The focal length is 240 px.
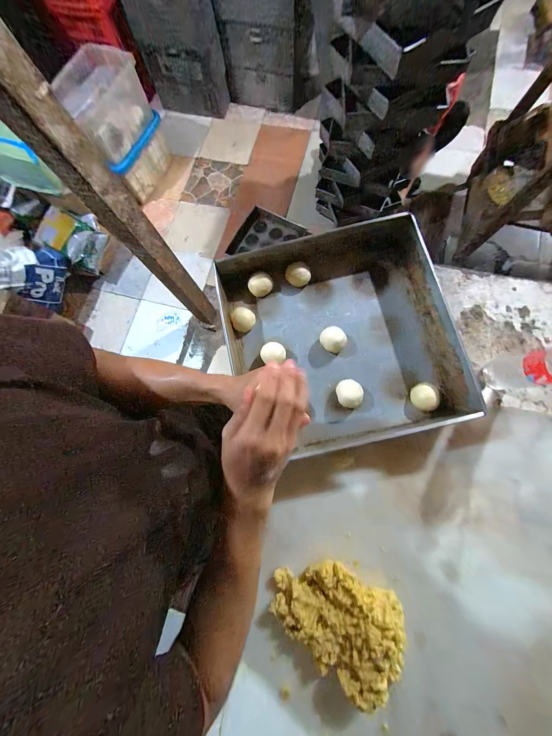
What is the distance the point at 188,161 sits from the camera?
5.910 ft

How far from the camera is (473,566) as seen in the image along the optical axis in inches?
16.57

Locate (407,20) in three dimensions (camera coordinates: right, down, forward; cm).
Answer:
(42.7, -112.2, 76.1)

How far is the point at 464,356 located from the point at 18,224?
8.284 ft

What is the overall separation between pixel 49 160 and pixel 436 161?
2.311 m

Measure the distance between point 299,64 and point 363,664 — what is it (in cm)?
299.0

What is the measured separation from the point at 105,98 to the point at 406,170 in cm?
176.4

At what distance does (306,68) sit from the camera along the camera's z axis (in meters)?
1.696

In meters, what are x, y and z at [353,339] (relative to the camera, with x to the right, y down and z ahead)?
(0.168, -0.062, 0.509)

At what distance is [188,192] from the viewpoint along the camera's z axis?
5.870ft

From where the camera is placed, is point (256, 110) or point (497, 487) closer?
point (497, 487)

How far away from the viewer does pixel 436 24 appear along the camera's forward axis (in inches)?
29.71

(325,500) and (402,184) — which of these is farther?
(402,184)

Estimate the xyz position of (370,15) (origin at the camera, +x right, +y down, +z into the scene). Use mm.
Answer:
(312, -1165, 778)

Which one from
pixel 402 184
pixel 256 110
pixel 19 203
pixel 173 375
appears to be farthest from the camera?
pixel 256 110

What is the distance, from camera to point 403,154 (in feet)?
3.930

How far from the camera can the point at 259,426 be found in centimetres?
23.0

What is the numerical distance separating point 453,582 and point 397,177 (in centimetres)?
173.1

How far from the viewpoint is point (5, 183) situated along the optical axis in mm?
1394

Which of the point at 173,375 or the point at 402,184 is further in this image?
the point at 402,184

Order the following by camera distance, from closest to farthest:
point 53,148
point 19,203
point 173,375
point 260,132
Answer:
point 173,375, point 53,148, point 19,203, point 260,132

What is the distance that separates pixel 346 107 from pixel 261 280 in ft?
3.786

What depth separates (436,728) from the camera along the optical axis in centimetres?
38.4
